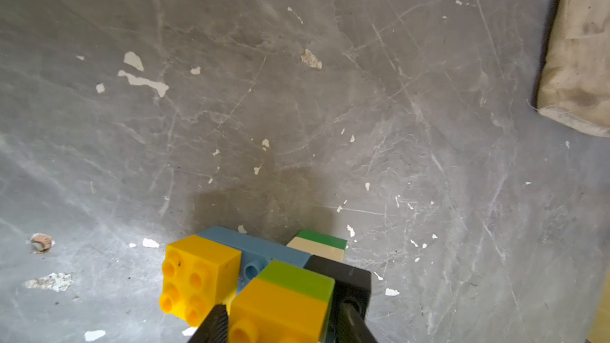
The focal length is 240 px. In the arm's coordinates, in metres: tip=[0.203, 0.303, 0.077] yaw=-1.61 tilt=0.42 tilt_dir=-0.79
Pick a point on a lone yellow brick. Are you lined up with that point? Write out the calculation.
Lone yellow brick: pixel (200, 273)
Going straight down, the gripper lands at: (282, 316)
Gap right in the image ≈ -0.031 m
Gap up in the image ≈ 0.009 m
Image right, in the arm's axes = (cos(yaw), sin(yaw)) = (cos(-1.61), sin(-1.61)) = (-0.039, -0.999)
Image up, in the arm's axes = (-sin(yaw), cos(yaw)) = (0.999, -0.039)
Move = gap right × image right + gap up × image up = -0.031 × (-0.039, -0.999) + 0.009 × (0.999, -0.039) = (0.010, 0.031) m
Goal = tip + move = (0.203, 0.303) + (0.010, 0.031) = (0.213, 0.334) m
Distance to move = √(0.010² + 0.031²) = 0.033 m
Lined up (within 0.02 m)? 0.033 ≥ 0.02, so no
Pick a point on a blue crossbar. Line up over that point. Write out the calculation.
Blue crossbar: pixel (256, 251)
Going straight down, the gripper lands at: (282, 316)
Gap right in the image ≈ -0.004 m
Gap up in the image ≈ 0.012 m
Image right, in the arm's axes = (cos(yaw), sin(yaw)) = (cos(-1.61), sin(-1.61)) = (-0.039, -0.999)
Image up, in the arm's axes = (-sin(yaw), cos(yaw)) = (0.999, -0.039)
Move = gap right × image right + gap up × image up = -0.004 × (-0.039, -0.999) + 0.012 × (0.999, -0.039) = (0.012, 0.004) m
Goal = tip + move = (0.203, 0.303) + (0.012, 0.004) = (0.215, 0.307) m
Distance to move = √(0.012² + 0.004²) = 0.013 m
Lined up to begin with (within 0.02 m)? 0.013 < 0.02, so yes
